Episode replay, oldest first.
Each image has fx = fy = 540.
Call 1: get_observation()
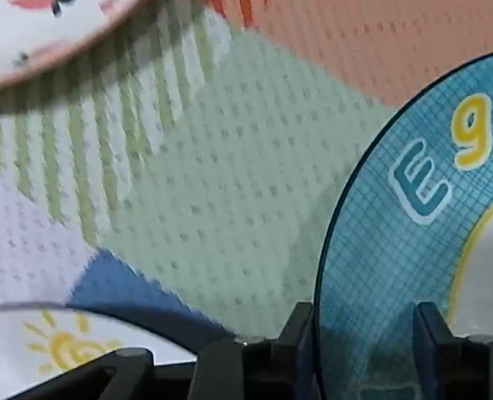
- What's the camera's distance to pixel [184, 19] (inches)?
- The scene depth at pixel [184, 19] is 10.2 inches.
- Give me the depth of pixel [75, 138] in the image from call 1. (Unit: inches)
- The scene depth at pixel [75, 138] in the image from call 1 is 9.3 inches.
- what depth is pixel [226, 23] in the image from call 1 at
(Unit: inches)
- Pixel [226, 23] in the image from call 1 has a depth from the camera of 10.2 inches.
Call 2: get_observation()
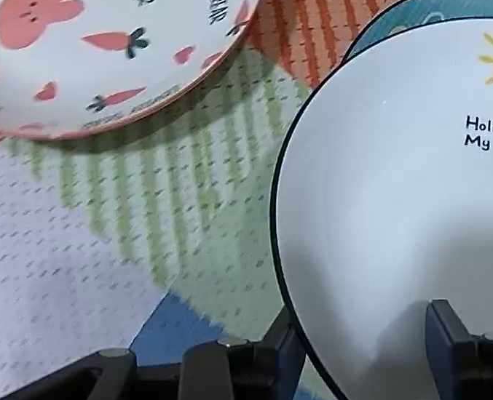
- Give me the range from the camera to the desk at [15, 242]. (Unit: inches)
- The desk at [15, 242] sits 9.8 inches from the camera.
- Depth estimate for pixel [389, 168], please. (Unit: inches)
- Pixel [389, 168] sits 6.6 inches from the camera.
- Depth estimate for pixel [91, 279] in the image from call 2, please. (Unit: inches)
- Relative to the camera, pixel [91, 279] in the image from call 2 sits at a depth of 9.6 inches.
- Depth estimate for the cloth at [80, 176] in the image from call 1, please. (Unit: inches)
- The estimated depth of the cloth at [80, 176] in the image from call 1 from the camera is 9.0 inches.
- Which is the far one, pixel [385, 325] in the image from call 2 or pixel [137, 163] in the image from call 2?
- Of pixel [385, 325] in the image from call 2 and pixel [137, 163] in the image from call 2, the more distant from the viewpoint is pixel [137, 163] in the image from call 2.
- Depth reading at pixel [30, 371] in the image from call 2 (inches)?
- The camera sees pixel [30, 371] in the image from call 2 at a depth of 9.1 inches.
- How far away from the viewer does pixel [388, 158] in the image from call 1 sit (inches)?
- Seen from the camera, pixel [388, 158] in the image from call 1 lies at a depth of 6.5 inches.
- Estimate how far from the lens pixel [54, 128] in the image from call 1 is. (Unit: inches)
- Pixel [54, 128] in the image from call 1 sits 9.3 inches from the camera.
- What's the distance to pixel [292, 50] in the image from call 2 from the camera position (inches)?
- The depth of pixel [292, 50] in the image from call 2 is 11.2 inches.
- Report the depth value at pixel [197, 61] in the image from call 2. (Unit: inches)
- Along the camera's viewing axis, pixel [197, 61] in the image from call 2 is 10.0 inches out.
